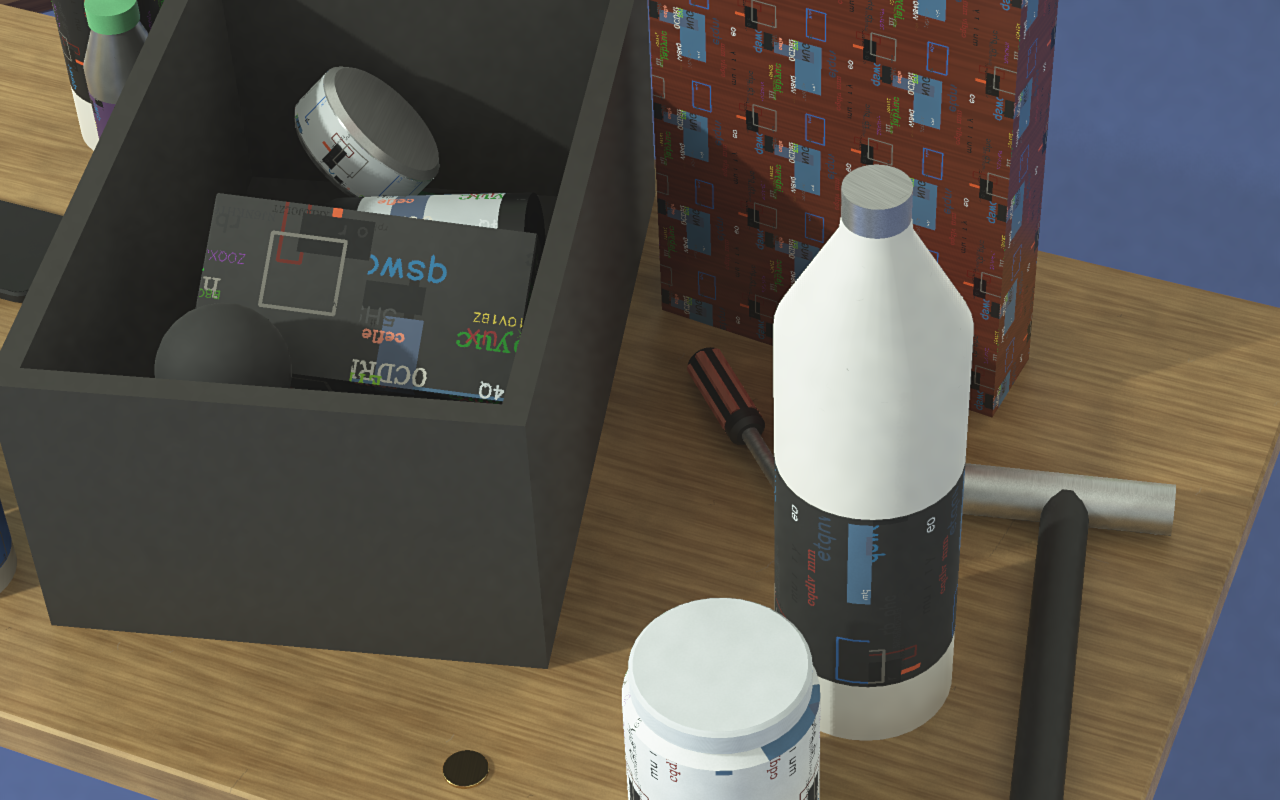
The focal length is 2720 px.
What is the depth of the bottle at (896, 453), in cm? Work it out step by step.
True span ≈ 8.6 cm
Edges: (774, 453), (965, 453)
Span in pixels = 965 − 774 = 191 px
Depth = focal length × true span ÷ span in pixels = 2720 × 8.6 ÷ 191 = 122.5 cm
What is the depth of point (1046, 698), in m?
1.308
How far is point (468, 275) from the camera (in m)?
1.377
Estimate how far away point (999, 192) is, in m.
1.379
